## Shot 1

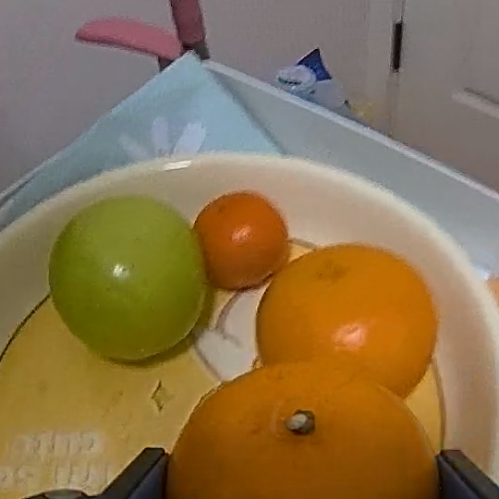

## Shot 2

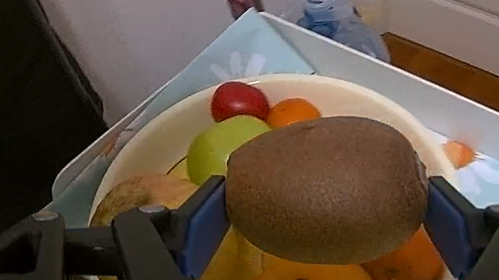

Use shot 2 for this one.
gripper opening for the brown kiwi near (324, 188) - 55 mm
